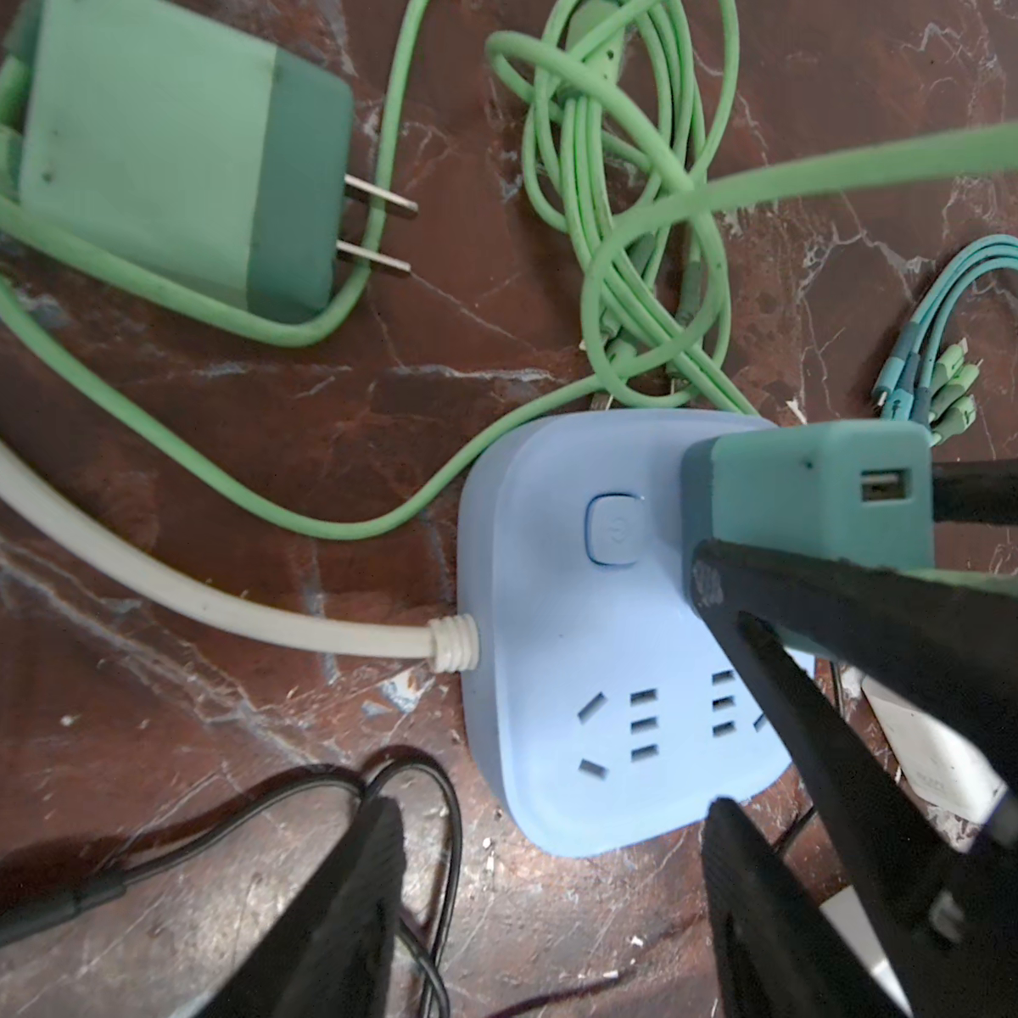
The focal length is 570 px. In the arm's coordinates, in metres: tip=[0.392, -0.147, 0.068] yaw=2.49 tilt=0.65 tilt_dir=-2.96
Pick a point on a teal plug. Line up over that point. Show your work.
Teal plug: pixel (801, 503)
Going straight down, the gripper lands at: (465, 742)
Gap right in the picture ≈ 0.046 m
Gap up in the picture ≈ 0.052 m
Picture right, in the arm's axes = (cos(yaw), sin(yaw)) = (cos(2.49), sin(2.49)) = (-0.795, 0.606)
Picture up, in the arm's axes = (-sin(yaw), cos(yaw)) = (-0.606, -0.795)
Move = gap right × picture right + gap up × picture up = 0.046 × (-0.795, 0.606) + 0.052 × (-0.606, -0.795) = (-0.068, -0.013) m
Target = tip + move = (0.392, -0.147) + (-0.068, -0.013) = (0.324, -0.160) m
Length of the move = √((-0.068)² + (-0.013)²) = 0.069 m
Lined up before the move (within 0.02 m)? 0.069 ≥ 0.02, so no
